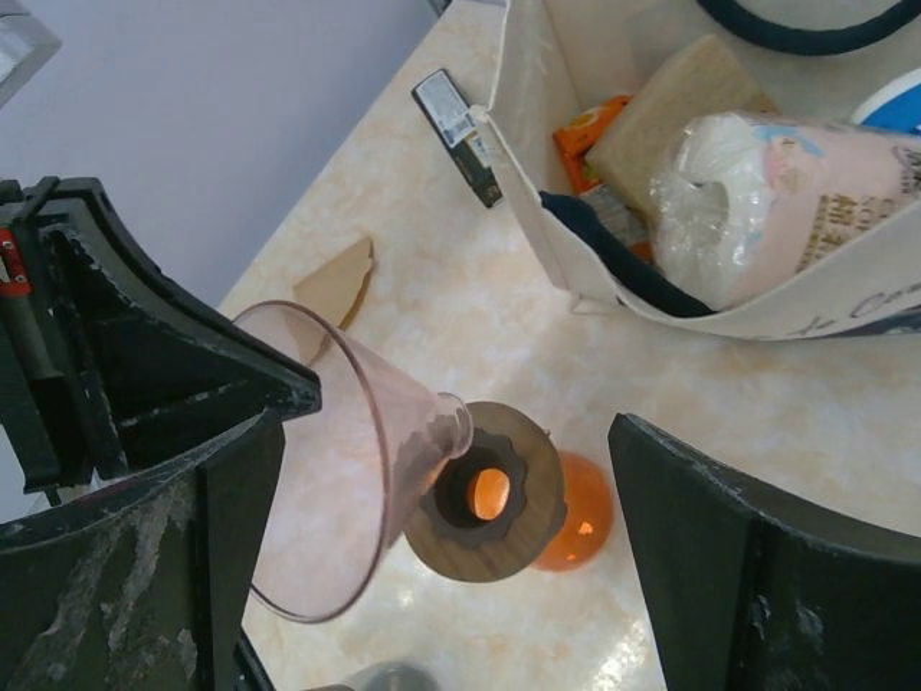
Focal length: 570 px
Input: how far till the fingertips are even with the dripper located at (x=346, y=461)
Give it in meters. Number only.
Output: 0.049
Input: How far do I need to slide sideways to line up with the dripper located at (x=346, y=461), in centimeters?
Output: 4.9 left
